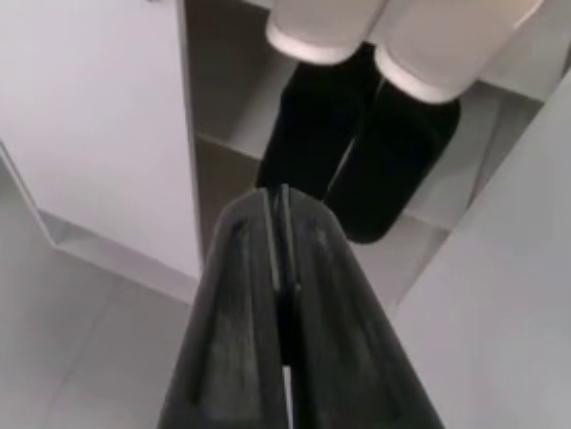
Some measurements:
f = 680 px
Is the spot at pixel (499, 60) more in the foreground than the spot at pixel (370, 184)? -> Yes
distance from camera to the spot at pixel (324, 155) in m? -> 0.683
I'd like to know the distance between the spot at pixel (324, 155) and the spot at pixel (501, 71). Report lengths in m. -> 0.211
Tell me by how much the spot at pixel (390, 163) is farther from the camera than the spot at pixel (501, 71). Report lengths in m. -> 0.137
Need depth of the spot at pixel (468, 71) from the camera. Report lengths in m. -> 0.494
